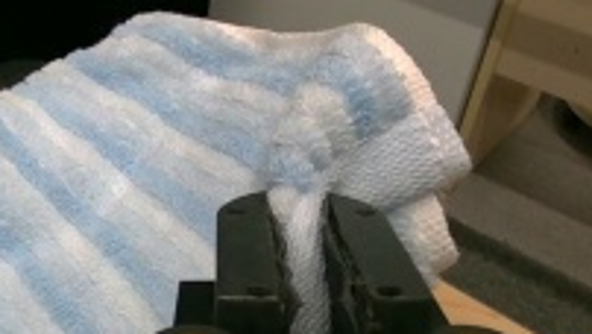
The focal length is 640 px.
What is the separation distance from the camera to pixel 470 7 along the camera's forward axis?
4.245 ft

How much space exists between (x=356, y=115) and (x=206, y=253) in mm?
45

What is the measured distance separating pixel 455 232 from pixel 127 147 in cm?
133.9

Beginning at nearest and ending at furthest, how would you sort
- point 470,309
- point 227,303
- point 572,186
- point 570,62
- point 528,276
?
1. point 227,303
2. point 470,309
3. point 570,62
4. point 528,276
5. point 572,186

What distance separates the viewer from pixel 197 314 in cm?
8.4

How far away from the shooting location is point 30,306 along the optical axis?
0.430ft

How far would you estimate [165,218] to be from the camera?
0.146 meters

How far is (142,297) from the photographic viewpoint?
5.17 inches

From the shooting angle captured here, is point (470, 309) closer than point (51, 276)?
No

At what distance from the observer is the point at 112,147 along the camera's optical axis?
0.162 meters

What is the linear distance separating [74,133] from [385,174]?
0.088 meters

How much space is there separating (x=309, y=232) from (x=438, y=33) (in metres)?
1.316

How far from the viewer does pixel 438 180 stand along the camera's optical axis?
12.2 centimetres

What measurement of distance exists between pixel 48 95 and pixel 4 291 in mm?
60

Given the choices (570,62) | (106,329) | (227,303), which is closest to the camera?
(227,303)

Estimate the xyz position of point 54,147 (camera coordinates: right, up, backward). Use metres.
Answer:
(-0.063, 0.005, -0.161)

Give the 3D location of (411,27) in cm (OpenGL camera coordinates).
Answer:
(23.8, 29.0, -138.2)

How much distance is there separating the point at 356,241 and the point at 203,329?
28mm

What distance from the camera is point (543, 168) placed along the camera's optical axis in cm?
166.5

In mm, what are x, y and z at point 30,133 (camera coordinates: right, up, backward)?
(-70, 9, -162)

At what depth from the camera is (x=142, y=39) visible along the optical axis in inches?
7.23

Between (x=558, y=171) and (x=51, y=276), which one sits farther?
(x=558, y=171)

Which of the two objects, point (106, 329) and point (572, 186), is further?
point (572, 186)
